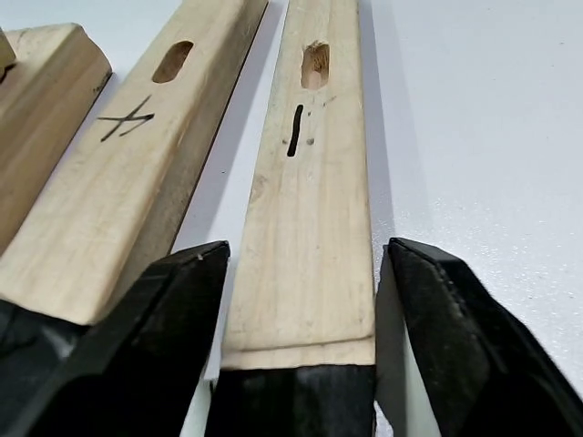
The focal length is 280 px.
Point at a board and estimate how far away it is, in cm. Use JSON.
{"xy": [106, 218], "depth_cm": 9.4}
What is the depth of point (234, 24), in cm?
14.9
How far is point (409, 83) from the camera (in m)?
0.142
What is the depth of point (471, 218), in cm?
10.7
